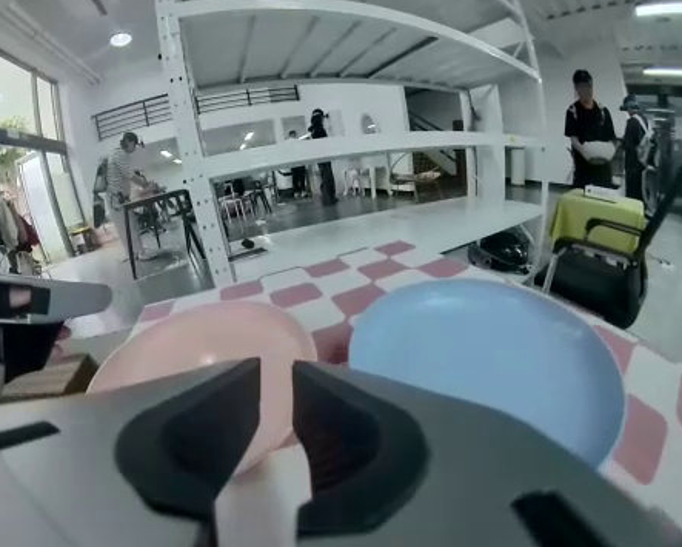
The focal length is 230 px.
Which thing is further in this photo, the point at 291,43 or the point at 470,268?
the point at 291,43

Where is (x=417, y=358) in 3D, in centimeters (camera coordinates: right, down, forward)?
(7.9, 8.5, 23.6)

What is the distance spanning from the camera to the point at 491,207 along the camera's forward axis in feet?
4.74

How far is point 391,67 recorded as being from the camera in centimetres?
94.2

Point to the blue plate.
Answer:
(493,362)

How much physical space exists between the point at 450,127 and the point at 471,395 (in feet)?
17.69

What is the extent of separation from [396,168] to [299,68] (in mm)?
3230

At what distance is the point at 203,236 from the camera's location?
18.90 inches

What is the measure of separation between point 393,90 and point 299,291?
406.4 cm

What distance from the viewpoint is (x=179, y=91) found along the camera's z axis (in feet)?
1.09

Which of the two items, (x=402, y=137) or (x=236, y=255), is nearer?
(x=402, y=137)

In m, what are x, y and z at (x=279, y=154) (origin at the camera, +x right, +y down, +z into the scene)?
(-0.137, -0.284, 0.497)

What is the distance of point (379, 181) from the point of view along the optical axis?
4072 millimetres

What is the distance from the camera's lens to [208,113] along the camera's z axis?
433.5 centimetres

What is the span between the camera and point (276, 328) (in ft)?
0.85

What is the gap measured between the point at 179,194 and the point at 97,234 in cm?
368.9

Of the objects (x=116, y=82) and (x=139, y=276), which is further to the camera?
(x=116, y=82)

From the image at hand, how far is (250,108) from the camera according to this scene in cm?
479.3
